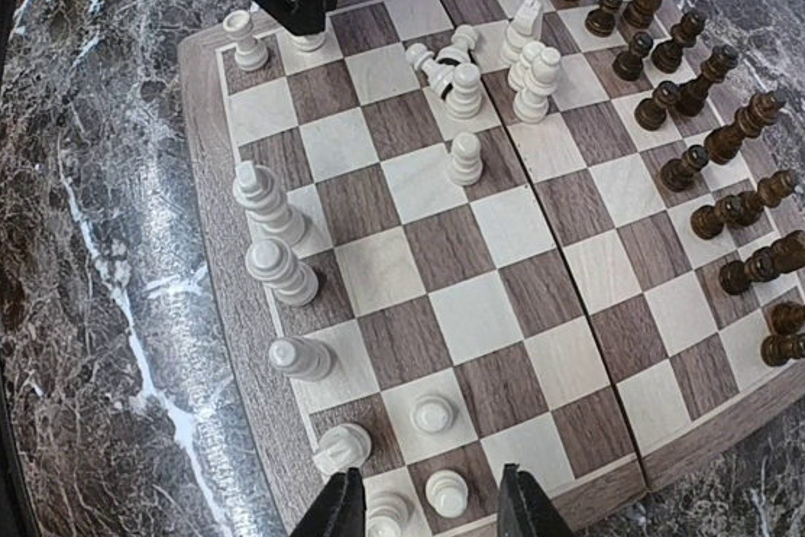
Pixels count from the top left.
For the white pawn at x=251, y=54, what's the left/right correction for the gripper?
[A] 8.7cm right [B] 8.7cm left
[B] 8.7cm left

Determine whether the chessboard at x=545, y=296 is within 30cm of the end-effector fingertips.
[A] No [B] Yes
[B] Yes

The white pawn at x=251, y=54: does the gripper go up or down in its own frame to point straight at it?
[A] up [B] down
[A] up

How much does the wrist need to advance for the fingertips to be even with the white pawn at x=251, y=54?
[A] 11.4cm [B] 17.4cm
[B] 17.4cm

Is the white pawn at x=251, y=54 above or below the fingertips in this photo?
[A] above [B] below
[A] above

